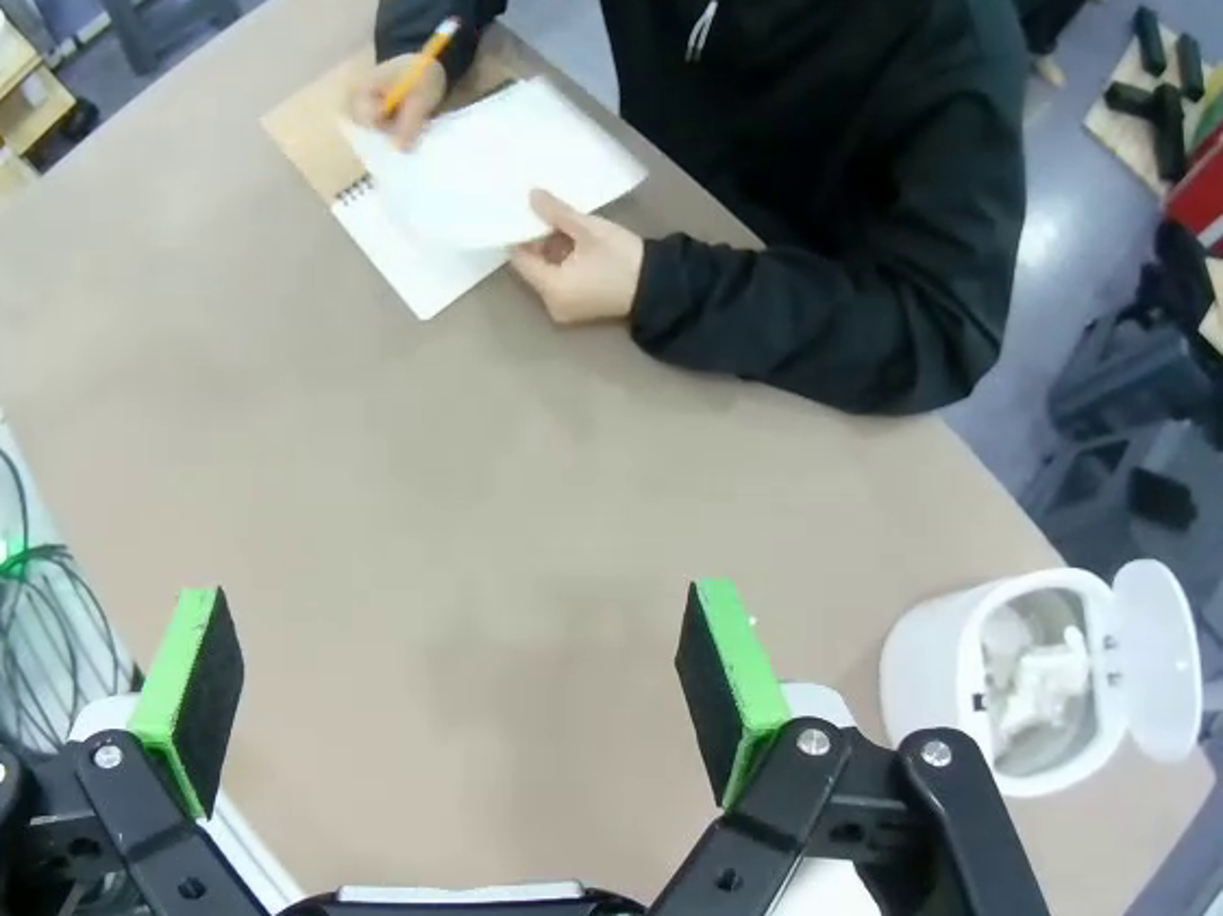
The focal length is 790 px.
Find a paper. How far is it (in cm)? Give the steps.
Position in the image: (455, 190)
Edge pixels: (382, 195), (613, 141)
Apparent size = √((613 − 382)² + (195 − 141)²) = 237 px
Actual size ≈ 20.0 cm
Depth = focal length × actual size / apparent size = 790 × 20.0 / 237 = 66.7 cm
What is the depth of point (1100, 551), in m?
1.044
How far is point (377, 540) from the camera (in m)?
0.562
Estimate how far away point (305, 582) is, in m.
0.556
